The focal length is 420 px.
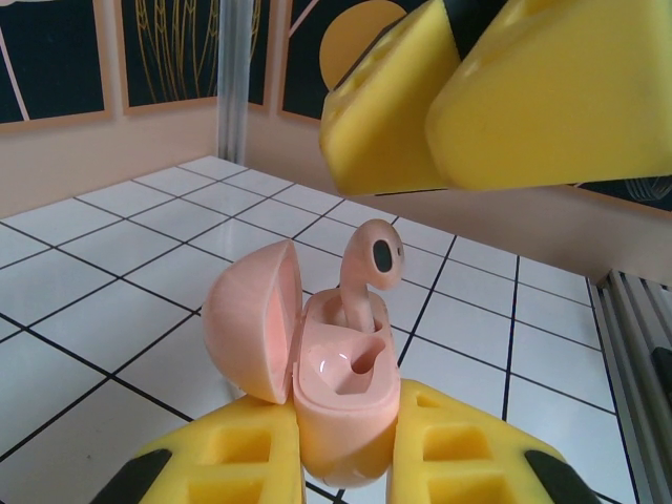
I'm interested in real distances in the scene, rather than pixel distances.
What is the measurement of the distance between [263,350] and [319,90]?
2.447ft

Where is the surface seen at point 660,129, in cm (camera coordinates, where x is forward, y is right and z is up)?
(6.1, 4.9, 1.9)

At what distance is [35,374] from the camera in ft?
1.047

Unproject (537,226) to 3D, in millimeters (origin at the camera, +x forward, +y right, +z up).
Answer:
(683, 336, 46)

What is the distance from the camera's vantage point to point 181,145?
2.446 ft

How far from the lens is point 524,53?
6.1 cm

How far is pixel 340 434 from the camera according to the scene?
0.237ft

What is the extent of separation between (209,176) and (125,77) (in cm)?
19.6

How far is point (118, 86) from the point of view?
1.935 feet

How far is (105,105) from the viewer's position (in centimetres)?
58.0

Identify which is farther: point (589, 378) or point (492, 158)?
point (589, 378)

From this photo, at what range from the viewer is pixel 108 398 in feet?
1.021

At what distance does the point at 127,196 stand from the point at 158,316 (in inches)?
11.34

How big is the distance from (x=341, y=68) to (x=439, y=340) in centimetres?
50.9

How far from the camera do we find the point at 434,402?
80 millimetres

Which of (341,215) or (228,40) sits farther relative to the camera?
(228,40)

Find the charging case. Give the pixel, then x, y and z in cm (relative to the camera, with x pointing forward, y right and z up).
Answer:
[347, 403], at (7.2, 0.2, -2.6)

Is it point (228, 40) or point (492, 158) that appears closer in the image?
point (492, 158)
